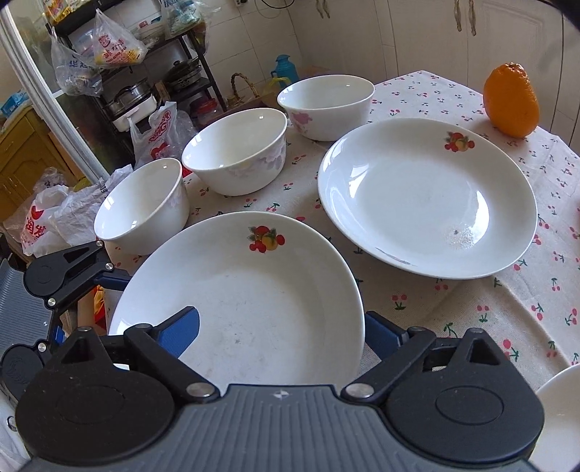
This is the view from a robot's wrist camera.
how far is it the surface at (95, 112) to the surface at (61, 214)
They're about 31.2 inches apart.
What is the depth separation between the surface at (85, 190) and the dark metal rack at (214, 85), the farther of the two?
I'd say 16.5 inches.
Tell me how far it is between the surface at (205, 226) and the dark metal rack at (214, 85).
Looks like 51.6 inches.
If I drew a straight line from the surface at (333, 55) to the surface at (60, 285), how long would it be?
approx 66.7 inches
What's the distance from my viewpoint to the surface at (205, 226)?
Maybe 7.3 inches.
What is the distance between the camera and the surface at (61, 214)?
I'd estimate 24.2 inches.
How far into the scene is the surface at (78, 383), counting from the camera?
1.9 inches or so.
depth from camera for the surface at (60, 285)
I'd say 6.5 inches.
